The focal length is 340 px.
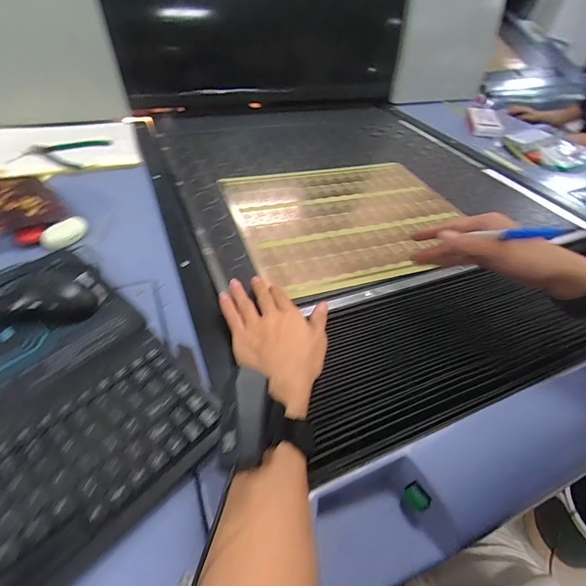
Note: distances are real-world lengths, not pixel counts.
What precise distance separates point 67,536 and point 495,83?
2.34 m

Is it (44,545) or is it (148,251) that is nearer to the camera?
(44,545)

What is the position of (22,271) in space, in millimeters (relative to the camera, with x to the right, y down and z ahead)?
(-352, -29, 444)

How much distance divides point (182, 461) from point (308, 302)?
9.23 inches

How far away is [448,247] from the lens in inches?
15.40

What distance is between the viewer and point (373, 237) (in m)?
0.56

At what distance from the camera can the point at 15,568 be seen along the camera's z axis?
0.23 meters

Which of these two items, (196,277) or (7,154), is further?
(7,154)

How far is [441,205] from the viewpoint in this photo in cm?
65.8

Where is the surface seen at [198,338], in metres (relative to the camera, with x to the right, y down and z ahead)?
(-0.110, 0.052, 0.395)

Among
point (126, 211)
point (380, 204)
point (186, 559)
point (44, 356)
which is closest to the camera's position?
point (186, 559)

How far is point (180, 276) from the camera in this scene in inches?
18.34

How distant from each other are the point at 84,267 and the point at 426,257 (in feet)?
1.43

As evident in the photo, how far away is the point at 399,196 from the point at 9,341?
2.130 feet

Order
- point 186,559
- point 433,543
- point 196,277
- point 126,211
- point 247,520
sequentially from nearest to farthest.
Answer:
1. point 247,520
2. point 186,559
3. point 433,543
4. point 196,277
5. point 126,211

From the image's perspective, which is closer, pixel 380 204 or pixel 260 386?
pixel 260 386

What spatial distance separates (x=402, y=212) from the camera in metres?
0.63

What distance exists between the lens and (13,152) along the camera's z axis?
65.5cm

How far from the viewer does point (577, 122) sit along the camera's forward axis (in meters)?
1.77

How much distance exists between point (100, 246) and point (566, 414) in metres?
0.62

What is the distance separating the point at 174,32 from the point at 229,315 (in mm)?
1602

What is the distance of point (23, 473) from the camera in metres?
0.26

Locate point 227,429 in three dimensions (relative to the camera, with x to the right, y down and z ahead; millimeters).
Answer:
(-45, 94, 233)
